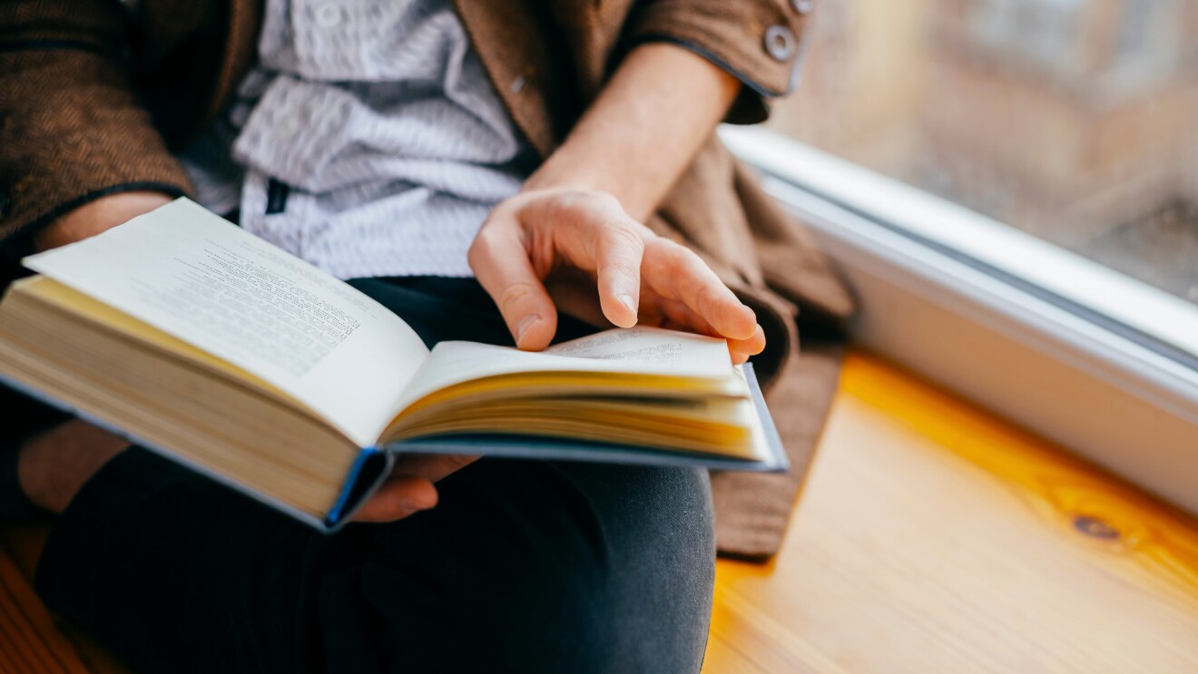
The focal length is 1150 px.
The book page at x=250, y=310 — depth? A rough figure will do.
360 mm
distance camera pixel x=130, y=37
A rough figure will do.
524 mm
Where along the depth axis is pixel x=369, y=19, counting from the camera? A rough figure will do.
475 mm
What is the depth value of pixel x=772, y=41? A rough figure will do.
514 mm
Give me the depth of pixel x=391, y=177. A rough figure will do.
480 mm
